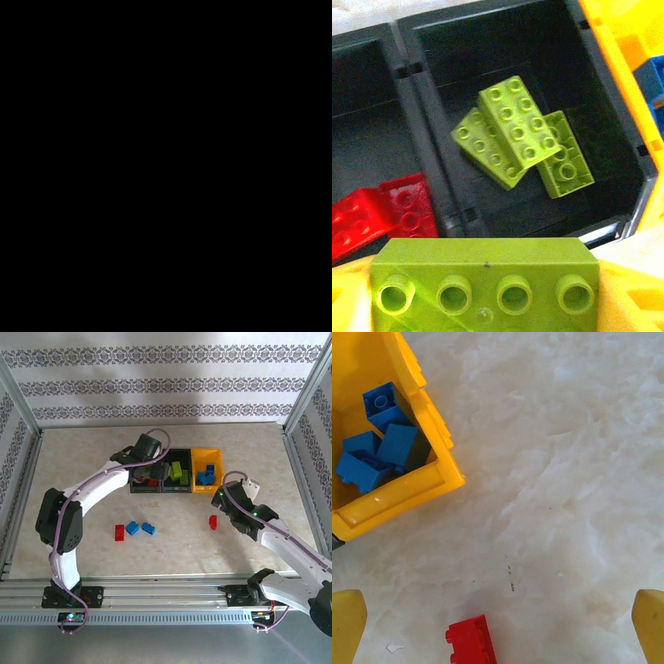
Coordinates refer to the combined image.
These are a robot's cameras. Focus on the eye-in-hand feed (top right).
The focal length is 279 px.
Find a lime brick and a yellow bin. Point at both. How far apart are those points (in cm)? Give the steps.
Lime brick: at (485, 278), depth: about 7.4 cm
Yellow bin: at (614, 42), depth: about 17.8 cm
Difference in the image plane: about 14.1 cm
Depth difference = 17.8 - 7.4 = 10.4 cm
Total distance = sqrt(difference in the image plane^2 + depth difference^2) = sqrt(14.1^2 + 10.4^2) = 17.5 cm
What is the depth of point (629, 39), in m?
0.270
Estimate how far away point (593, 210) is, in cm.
23.1
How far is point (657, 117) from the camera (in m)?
0.237
